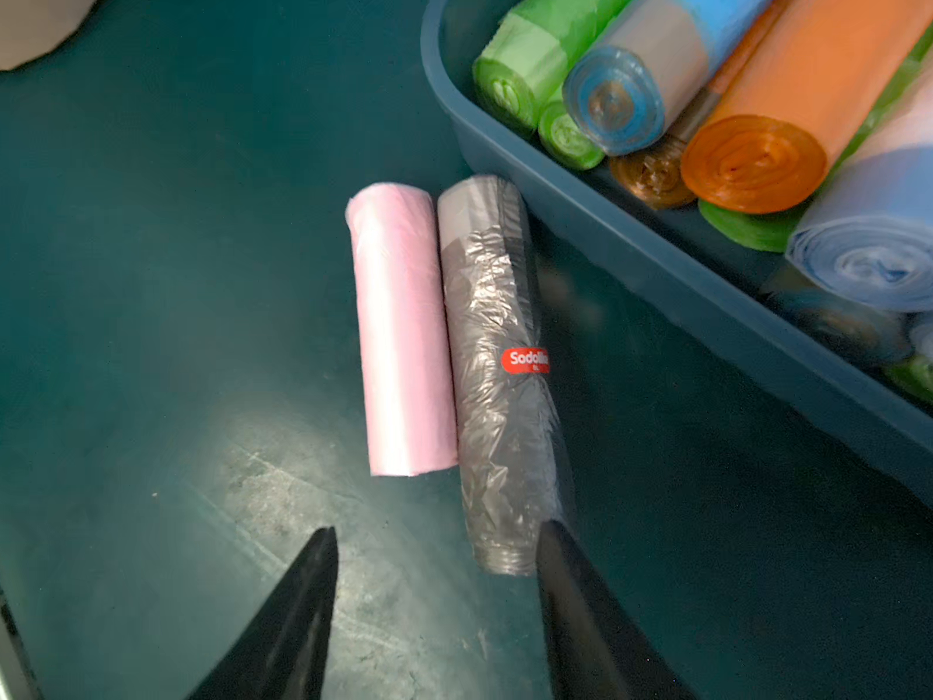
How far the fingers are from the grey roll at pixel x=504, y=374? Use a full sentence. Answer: Measured at the fingertips, my distance to the grey roll at pixel x=504, y=374 is 3.3 in.
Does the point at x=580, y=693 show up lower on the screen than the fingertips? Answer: Yes.
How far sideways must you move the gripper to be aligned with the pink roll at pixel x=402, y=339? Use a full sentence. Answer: The lateral shift required before the jaws line up with the pink roll at pixel x=402, y=339 is 0.5 in left.
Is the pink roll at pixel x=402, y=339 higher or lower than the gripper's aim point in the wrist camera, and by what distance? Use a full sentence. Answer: According to the wrist camera, the pink roll at pixel x=402, y=339 sits relative to the claw's center line at 0.3 in up.
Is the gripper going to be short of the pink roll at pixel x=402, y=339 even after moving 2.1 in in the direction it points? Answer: yes
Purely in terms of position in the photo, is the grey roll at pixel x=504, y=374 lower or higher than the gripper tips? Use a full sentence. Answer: The grey roll at pixel x=504, y=374 is higher in the photo.
